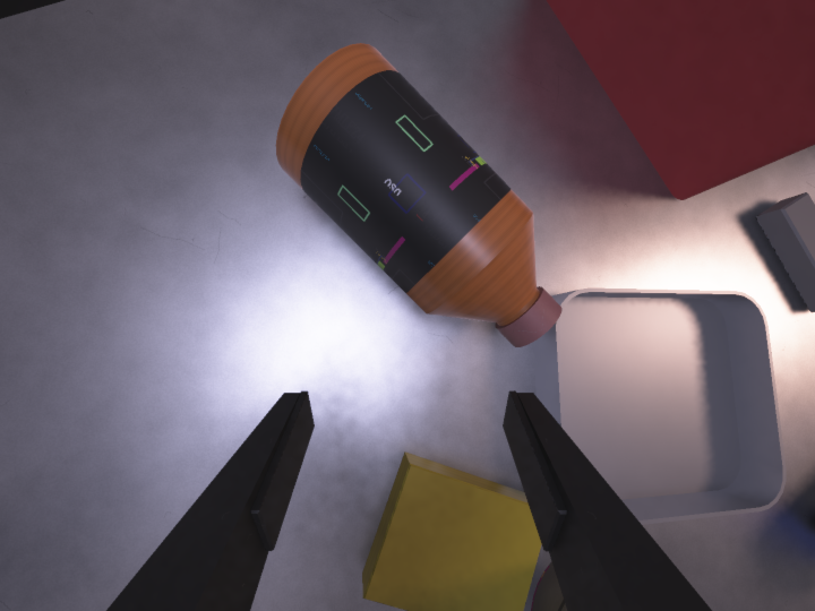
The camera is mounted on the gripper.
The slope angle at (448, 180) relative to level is 1°.
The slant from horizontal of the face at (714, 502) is 90°.
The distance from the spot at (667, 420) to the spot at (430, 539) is 17 cm.
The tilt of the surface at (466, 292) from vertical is 36°.
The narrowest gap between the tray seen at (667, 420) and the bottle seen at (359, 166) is 1 cm.
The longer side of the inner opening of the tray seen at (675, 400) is 14 cm.
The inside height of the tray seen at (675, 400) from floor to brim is 2 cm.
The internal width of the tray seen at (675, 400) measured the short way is 12 cm.
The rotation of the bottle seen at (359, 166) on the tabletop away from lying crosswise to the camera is 44°.
